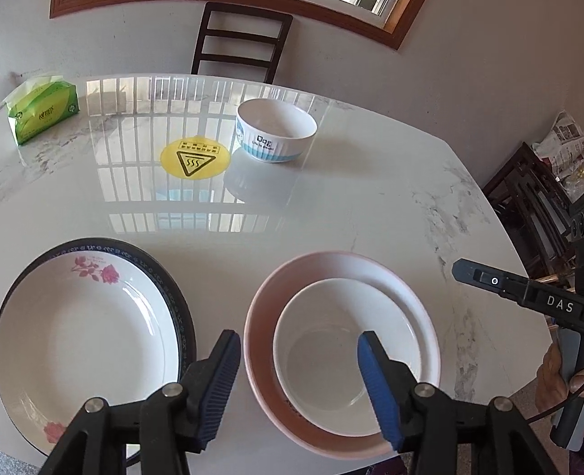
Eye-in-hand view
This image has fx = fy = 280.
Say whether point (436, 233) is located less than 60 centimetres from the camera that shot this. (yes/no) yes
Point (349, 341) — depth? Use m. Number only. 0.255
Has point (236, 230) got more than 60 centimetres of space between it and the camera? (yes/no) no
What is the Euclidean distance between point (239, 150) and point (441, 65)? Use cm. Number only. 133.1
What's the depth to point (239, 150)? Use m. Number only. 0.397
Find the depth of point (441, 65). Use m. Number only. 1.082
